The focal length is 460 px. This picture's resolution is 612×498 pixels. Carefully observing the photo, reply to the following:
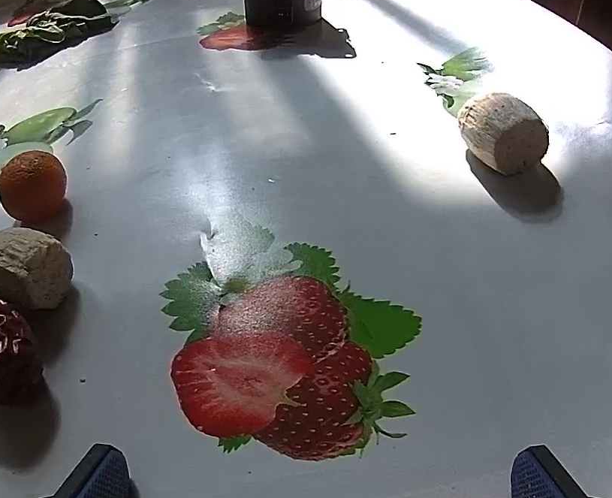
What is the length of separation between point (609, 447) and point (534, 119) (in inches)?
5.00

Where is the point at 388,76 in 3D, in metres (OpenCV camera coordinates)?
(0.046, -0.100, 0.250)

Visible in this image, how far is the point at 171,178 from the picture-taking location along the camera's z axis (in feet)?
0.62

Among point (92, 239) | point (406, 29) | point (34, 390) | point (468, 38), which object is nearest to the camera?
point (34, 390)

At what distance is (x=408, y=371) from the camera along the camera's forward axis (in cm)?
12.5

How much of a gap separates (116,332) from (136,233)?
0.145 ft

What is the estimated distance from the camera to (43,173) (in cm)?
16.5

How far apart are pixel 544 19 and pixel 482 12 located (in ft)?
0.19

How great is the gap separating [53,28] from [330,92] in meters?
0.27

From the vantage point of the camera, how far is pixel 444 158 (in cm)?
19.5

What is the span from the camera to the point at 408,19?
0.32m

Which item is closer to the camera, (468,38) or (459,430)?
(459,430)

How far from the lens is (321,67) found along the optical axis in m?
0.26

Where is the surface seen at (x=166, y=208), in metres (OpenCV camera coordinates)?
(-0.055, -0.017, 0.175)

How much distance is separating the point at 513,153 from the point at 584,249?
0.05 metres

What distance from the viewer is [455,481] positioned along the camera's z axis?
0.10 meters

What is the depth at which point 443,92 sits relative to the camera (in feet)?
0.78

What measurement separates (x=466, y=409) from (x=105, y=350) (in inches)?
4.30

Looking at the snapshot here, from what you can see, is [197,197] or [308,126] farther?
[308,126]

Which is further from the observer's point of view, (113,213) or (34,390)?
(113,213)

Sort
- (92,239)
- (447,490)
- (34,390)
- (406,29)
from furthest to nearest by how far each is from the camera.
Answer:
(406,29) → (92,239) → (34,390) → (447,490)

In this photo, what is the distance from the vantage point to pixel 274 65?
262 millimetres

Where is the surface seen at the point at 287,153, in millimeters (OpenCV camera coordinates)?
(-8, -41, 197)
